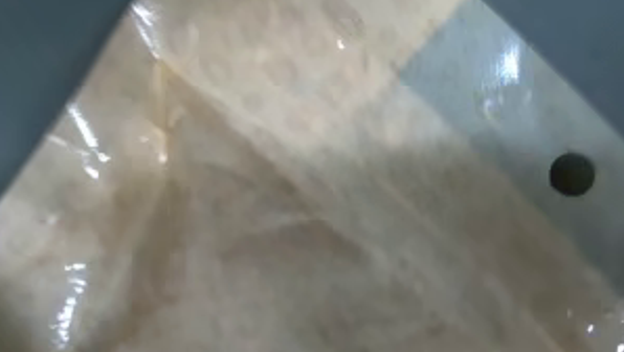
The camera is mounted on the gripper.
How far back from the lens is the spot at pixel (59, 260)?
14.0 cm
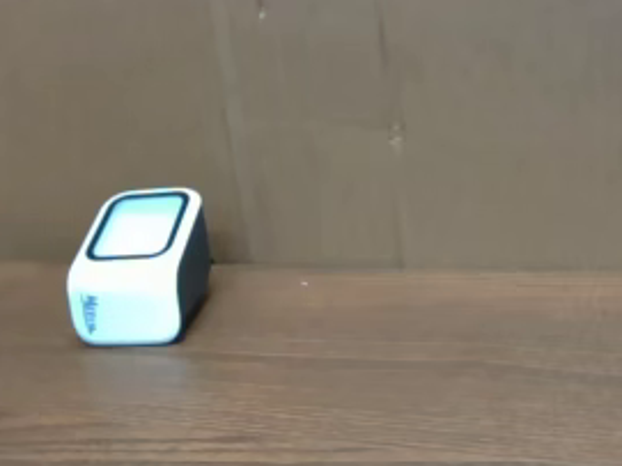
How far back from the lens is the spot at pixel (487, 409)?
43.5 cm
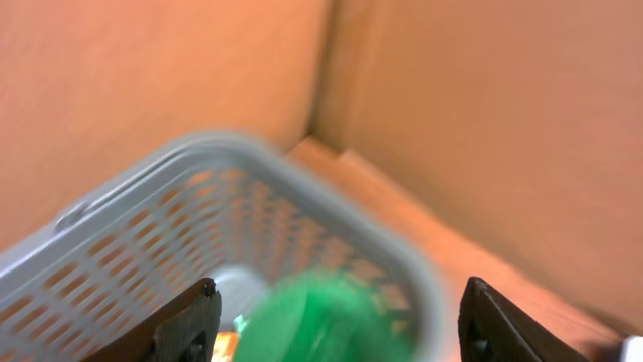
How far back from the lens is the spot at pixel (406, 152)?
66.3 cm
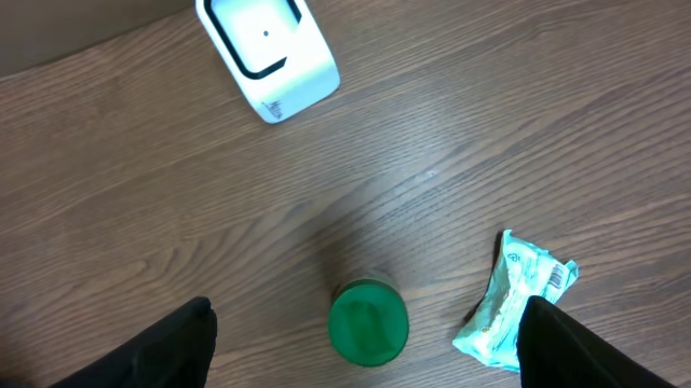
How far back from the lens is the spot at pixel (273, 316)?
36.8 cm
